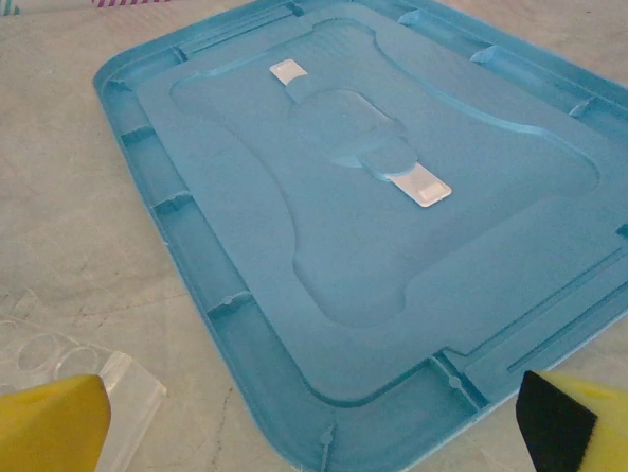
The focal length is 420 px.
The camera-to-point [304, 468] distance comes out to 12.6 centimeters.
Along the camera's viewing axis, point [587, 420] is 7.3 centimeters out.
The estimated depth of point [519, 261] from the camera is 17.7 centimeters.
